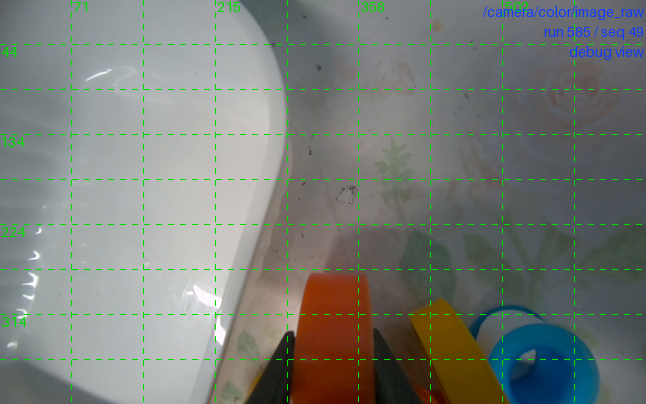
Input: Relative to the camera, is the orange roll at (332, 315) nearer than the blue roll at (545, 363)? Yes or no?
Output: yes
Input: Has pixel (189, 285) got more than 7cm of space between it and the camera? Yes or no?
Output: yes
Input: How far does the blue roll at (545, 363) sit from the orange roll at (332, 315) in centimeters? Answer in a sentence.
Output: The real-world distance between the orange roll at (332, 315) and the blue roll at (545, 363) is approximately 14.0cm.
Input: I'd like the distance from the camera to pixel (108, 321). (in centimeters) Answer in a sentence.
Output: In this image, the depth of pixel (108, 321) is roughly 14.3cm.
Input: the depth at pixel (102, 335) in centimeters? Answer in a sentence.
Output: The photo places pixel (102, 335) at a depth of 14.4cm.
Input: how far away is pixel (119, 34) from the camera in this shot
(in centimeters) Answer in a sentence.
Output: The range from the camera to pixel (119, 34) is 11.4cm.
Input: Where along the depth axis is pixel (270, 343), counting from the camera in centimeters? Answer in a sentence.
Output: The depth of pixel (270, 343) is 14.1cm.
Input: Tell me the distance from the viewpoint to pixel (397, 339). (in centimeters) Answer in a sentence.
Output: Seen from the camera, pixel (397, 339) lies at a depth of 13.9cm.
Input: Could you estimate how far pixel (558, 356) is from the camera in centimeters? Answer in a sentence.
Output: The range from the camera to pixel (558, 356) is 11.9cm.
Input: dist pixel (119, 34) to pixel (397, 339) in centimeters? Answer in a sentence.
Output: The distance of pixel (119, 34) from pixel (397, 339) is about 21.7cm.
